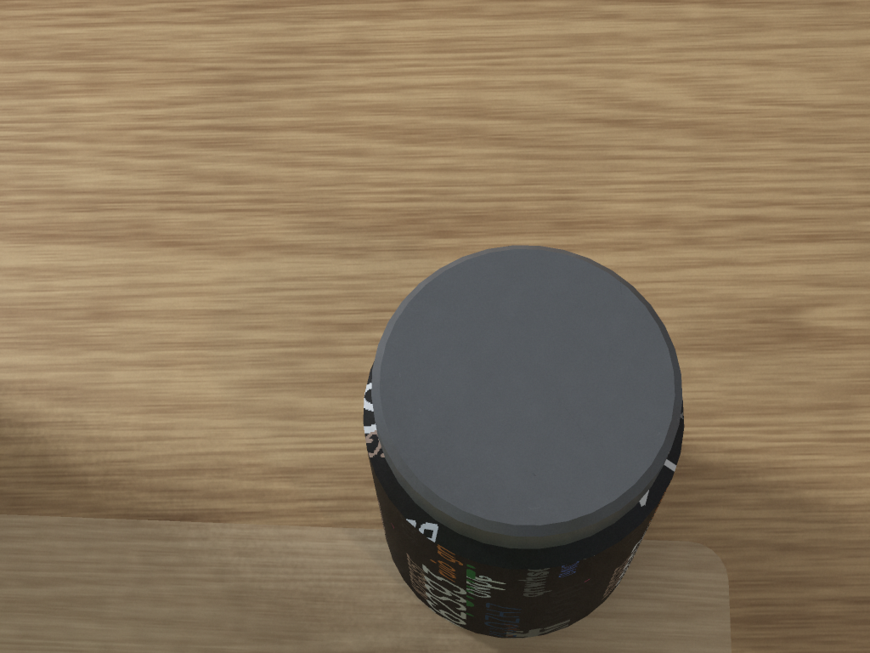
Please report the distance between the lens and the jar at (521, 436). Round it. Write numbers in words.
thirty centimetres
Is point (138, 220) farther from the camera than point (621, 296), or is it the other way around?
point (138, 220)
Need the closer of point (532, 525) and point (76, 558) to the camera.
point (532, 525)
